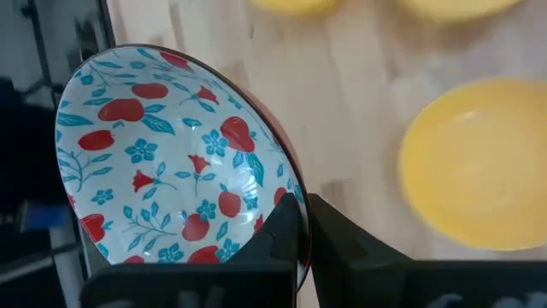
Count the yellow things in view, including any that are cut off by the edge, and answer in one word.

Three

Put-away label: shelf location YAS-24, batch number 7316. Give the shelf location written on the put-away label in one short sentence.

The shelf location is YAS-24.

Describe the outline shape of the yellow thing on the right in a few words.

Round, like a circle

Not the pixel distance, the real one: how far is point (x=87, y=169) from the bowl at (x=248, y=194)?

0.085 meters

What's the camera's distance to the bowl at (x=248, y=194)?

0.147 meters

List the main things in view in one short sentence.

There is a bowl patterned with red fruit and blue leaves, some yellow bowls, a light wooden surface and a black gripper.

